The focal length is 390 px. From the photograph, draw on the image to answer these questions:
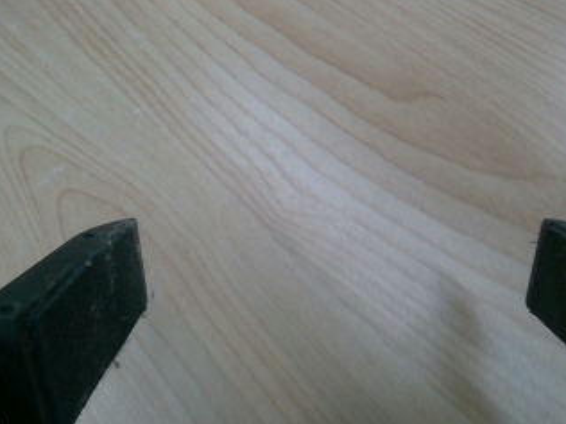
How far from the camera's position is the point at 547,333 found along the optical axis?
4.44 inches

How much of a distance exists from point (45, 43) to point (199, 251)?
0.13 meters

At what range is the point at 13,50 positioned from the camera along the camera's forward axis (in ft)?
0.62

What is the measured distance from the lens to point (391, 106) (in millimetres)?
150

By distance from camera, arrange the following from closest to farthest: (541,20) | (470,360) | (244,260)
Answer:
(470,360) → (244,260) → (541,20)

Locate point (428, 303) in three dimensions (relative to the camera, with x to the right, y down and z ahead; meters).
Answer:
(0.046, 0.029, 0.121)

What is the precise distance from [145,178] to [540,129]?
5.86 inches

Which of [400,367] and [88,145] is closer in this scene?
[400,367]

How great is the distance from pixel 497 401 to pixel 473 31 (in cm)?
14.1

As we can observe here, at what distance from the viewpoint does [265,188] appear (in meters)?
0.14

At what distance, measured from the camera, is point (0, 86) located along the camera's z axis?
0.592 feet

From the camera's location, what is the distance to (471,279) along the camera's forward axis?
0.12 metres

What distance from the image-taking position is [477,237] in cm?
12.6

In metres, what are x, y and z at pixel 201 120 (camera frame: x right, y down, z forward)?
(-0.033, -0.037, 0.159)

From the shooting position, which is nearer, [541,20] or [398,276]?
[398,276]

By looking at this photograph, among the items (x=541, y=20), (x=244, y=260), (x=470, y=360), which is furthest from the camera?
(x=541, y=20)

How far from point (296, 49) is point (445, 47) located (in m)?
0.06

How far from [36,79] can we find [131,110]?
0.171 ft

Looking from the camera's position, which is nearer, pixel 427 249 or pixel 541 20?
pixel 427 249

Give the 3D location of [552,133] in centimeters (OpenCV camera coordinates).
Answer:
(9.9, -2.9, 13.7)

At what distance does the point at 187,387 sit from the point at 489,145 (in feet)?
0.43

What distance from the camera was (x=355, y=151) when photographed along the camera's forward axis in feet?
0.47

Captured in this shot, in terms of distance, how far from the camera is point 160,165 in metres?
0.15
